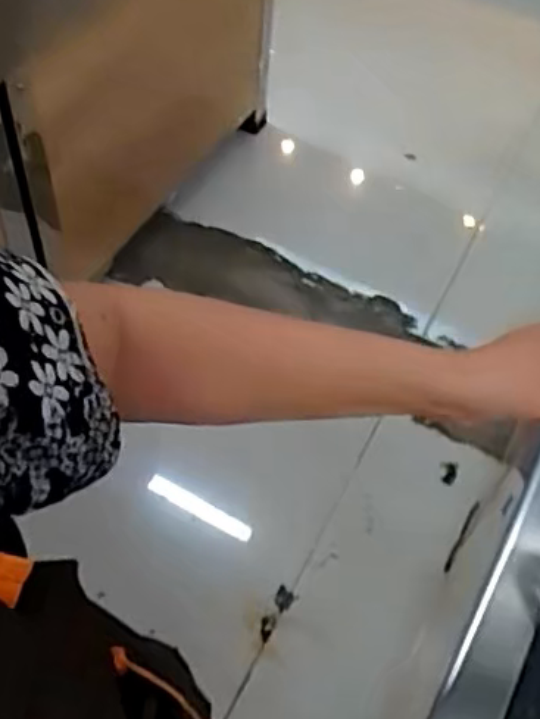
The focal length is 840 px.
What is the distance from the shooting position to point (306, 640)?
4.721 ft

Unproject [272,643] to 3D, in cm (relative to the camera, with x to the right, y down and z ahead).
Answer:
(0.5, 45.6, 143.1)

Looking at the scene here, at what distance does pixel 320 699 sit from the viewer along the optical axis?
1.39m

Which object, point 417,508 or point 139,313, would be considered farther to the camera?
point 417,508

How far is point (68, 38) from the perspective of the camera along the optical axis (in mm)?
1130

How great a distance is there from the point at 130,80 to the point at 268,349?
1.54 meters

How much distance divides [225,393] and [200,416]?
0.076 feet

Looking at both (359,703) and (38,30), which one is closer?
(38,30)

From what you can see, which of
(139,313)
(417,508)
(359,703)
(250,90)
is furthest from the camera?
(250,90)

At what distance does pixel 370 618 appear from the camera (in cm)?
144.2

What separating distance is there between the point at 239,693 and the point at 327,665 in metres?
0.15

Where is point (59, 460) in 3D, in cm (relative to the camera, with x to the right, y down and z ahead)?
(-8.8, 4.1, 35.8)

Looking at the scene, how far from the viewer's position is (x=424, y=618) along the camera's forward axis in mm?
1434

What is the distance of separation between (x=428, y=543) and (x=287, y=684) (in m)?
0.33

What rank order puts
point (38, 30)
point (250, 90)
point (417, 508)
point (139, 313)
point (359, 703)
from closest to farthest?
point (139, 313) → point (38, 30) → point (359, 703) → point (417, 508) → point (250, 90)

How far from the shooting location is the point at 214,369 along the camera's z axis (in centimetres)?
47.7

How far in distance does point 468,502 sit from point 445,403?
1119 mm

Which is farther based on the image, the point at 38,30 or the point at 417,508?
the point at 417,508

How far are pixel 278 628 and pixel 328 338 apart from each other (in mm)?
1066

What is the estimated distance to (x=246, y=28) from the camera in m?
1.67

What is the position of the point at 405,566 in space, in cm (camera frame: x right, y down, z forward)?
(23.2, 35.0, 148.9)

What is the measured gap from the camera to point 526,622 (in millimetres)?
617

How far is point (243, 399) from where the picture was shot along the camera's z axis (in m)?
0.49
